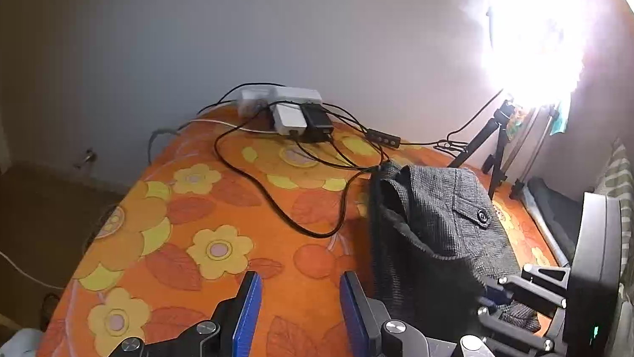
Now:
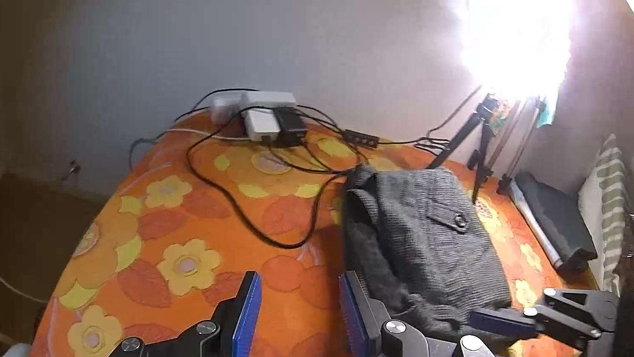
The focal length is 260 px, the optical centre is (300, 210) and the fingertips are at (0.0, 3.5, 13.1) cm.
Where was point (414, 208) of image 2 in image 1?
[442, 201]
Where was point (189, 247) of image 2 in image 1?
[220, 233]
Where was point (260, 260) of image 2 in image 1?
[292, 248]
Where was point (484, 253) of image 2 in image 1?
[503, 249]
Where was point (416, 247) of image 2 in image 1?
[447, 234]
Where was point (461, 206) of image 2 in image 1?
[483, 203]
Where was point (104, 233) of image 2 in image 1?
[129, 217]
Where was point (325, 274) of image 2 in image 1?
[354, 264]
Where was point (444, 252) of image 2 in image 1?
[469, 242]
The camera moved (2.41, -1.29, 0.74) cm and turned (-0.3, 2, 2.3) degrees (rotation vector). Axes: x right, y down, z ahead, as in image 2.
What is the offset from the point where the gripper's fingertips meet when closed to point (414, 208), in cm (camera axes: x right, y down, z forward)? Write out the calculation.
Same point in image 1: (442, 201)
Lens distortion: too large to triangulate
Estimated depth ≈ 27.2 cm
Right of the camera ≈ 12.8 cm
Down from the camera ≈ -0.3 cm
Offset = (right, down, depth) − fingertips = (12.8, -0.3, 27.2) − (0.0, 3.5, 13.1) = (12.8, -3.8, 14.1) cm
If I closed now, would that point be between the fingertips? no
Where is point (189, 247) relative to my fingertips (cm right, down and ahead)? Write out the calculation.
Same point in image 1: (220, 233)
Lens distortion: too large to triangulate
Estimated depth ≈ 25.1 cm
Right of the camera ≈ -11.6 cm
Down from the camera ≈ 3.8 cm
Offset = (right, down, depth) − fingertips = (-11.6, 3.8, 25.1) − (0.0, 3.5, 13.1) = (-11.6, 0.3, 12.0) cm
If I closed now, would that point be between the fingertips? no
